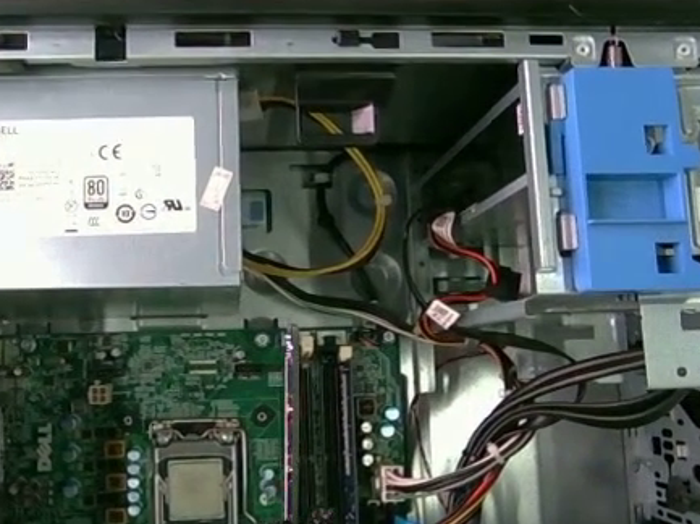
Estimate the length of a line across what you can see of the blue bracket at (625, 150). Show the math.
Physical size ≈ 8.1 cm
Opposite edges: (618, 68), (639, 291)
Size in pixels = sqrt((639 - 618)^2 + (291 - 68)^2) = 224 px
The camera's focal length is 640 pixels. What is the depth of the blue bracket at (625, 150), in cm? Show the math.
Distance from the camera = focal length * physical size / size in pixels = 640 * 8.1 / 224 = 23.1 cm
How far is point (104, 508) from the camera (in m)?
0.352
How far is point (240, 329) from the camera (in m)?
0.367
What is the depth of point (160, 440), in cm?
35.5
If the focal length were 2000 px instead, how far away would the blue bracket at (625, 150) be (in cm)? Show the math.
Distance from the camera = focal length * physical size / size in pixels = 2000 * 8.1 / 224 = 72.3 cm
